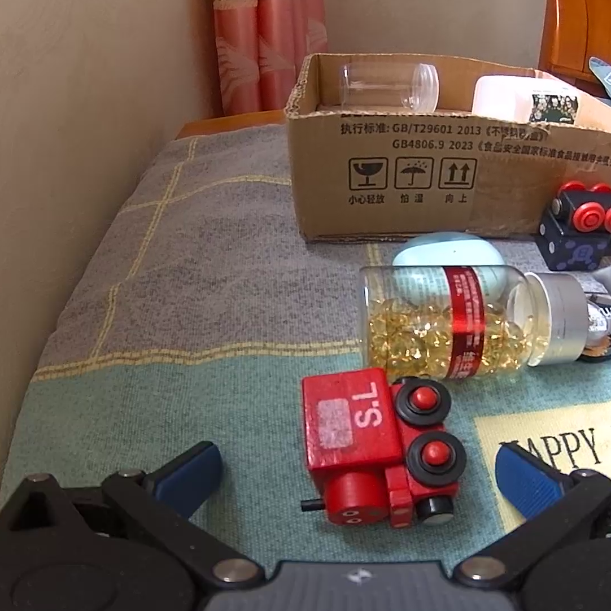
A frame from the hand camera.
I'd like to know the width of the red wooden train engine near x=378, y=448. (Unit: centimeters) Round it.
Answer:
5 cm
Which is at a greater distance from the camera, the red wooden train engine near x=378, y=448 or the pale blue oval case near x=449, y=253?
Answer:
the pale blue oval case
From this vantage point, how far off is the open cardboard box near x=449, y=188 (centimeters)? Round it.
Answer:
21 cm
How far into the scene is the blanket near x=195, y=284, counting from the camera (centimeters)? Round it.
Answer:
21 cm
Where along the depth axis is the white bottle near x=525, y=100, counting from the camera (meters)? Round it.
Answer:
0.24 m
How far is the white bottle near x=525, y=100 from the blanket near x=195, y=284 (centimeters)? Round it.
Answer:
25 cm
